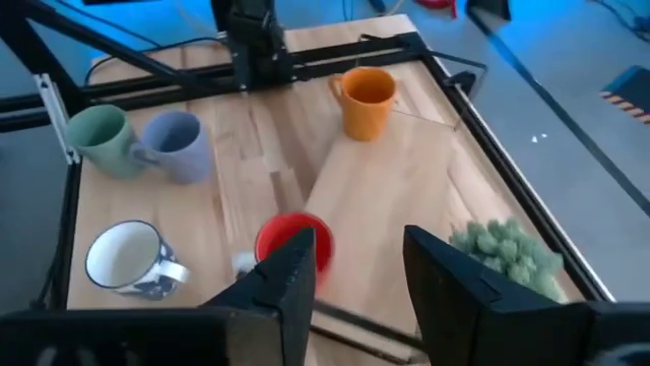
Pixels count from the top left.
To crop the blue-grey mug seen at column 170, row 142 out of this picture while leaving the orange mug seen at column 364, row 87 in, which edge, left or right, should the crop come from?
A. right
B. left
Answer: B. left
If the blue-grey mug seen at column 170, row 142 is to end up where the orange mug seen at column 364, row 87 is now, must it go left or right in the camera view?
A. right
B. left
Answer: A. right
